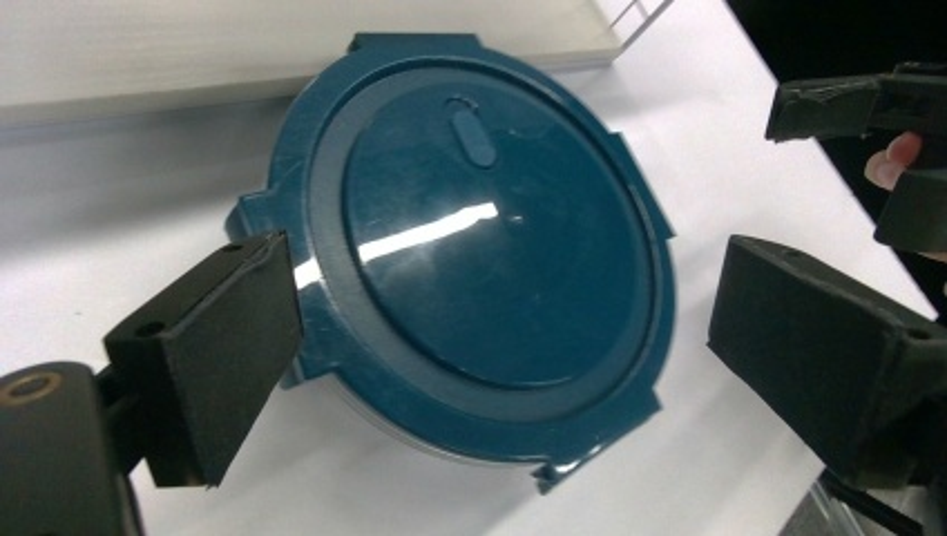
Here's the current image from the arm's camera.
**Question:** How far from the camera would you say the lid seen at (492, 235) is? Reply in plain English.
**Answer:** In this image, the depth of the lid seen at (492, 235) is roughly 152 mm.

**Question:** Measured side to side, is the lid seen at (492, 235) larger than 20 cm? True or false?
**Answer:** False.

